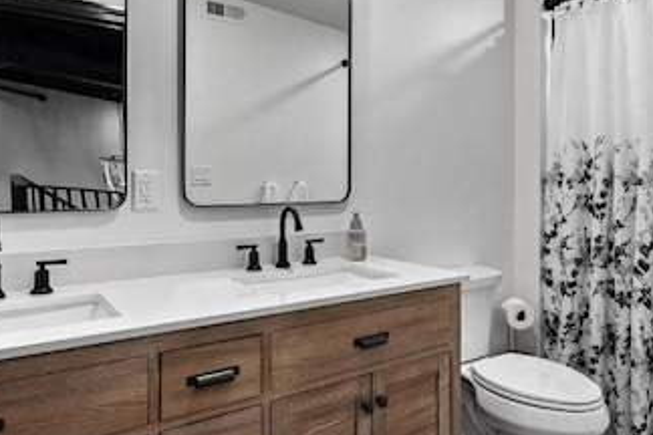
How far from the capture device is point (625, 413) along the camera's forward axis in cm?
224

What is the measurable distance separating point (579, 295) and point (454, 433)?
1.10 m

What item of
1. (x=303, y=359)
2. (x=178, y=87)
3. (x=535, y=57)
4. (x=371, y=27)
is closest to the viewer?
(x=303, y=359)

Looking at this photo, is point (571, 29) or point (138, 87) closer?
point (138, 87)

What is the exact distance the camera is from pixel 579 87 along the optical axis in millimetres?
2355

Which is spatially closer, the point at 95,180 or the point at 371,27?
the point at 95,180

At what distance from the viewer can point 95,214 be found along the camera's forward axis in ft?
5.03

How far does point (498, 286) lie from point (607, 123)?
35.5 inches

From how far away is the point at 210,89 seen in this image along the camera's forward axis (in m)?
1.69

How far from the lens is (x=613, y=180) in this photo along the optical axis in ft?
7.41

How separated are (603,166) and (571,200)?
0.69 ft

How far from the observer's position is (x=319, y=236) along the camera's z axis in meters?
1.94

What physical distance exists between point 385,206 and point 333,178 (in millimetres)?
285

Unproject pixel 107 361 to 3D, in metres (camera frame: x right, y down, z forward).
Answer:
(-0.41, 0.27, 1.09)

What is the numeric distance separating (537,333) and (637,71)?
4.24 feet

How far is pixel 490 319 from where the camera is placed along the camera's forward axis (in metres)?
2.36

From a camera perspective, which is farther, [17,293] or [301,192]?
[301,192]

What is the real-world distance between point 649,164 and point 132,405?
2.07m

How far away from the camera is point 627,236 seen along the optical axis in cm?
222

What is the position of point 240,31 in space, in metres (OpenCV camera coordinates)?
(-0.27, -0.62, 1.74)

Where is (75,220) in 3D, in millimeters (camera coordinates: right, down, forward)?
(-664, 1, 1509)

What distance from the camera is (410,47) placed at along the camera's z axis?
7.08 ft

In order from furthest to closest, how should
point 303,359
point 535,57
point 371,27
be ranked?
point 535,57 > point 371,27 > point 303,359
